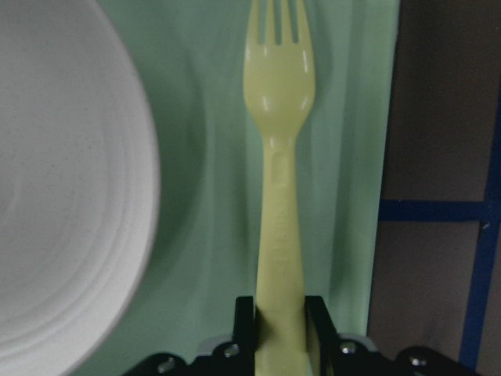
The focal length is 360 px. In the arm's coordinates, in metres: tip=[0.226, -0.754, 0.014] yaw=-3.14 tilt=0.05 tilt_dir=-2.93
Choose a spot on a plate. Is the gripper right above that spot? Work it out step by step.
Plate: at (79, 158)
Where the gripper would land: (279, 320)
Error right in the image ≈ -0.083 m
Error up in the image ≈ 0.072 m
Image right, in the arm's axes = (cos(yaw), sin(yaw)) = (cos(-3.14), sin(-3.14)) = (-1.000, -0.002)
Image up, in the arm's axes = (-sin(yaw), cos(yaw)) = (0.002, -1.000)
Move = error right · image right + error up · image up = -0.083 · (-1.000, -0.002) + 0.072 · (0.002, -1.000) = (0.083, -0.072) m
New position = tip + move = (0.226, -0.754) + (0.083, -0.072) = (0.309, -0.826) m
Length of the move = √(0.083² + (-0.072)²) = 0.110 m
Lined up (within 0.02 m)? 0.110 ≥ 0.02, so no
